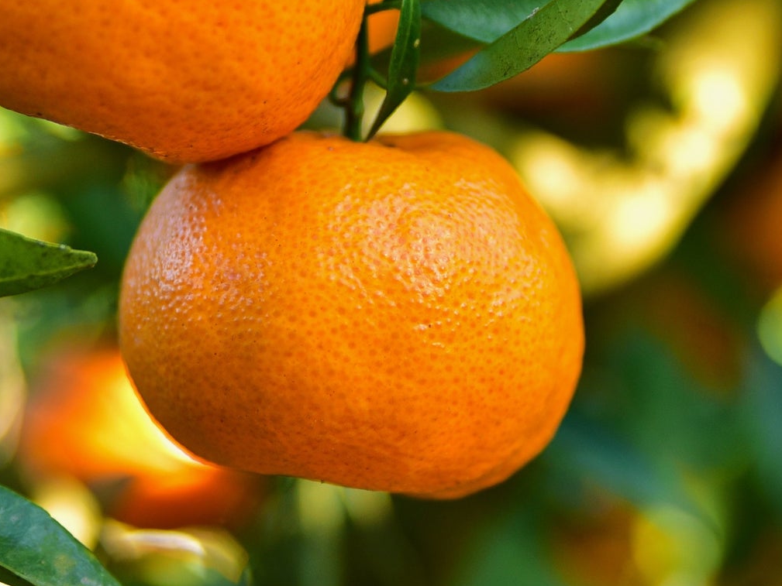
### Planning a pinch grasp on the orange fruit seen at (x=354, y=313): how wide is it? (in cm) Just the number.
5.8

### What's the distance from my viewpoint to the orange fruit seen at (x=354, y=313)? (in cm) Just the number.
27.0

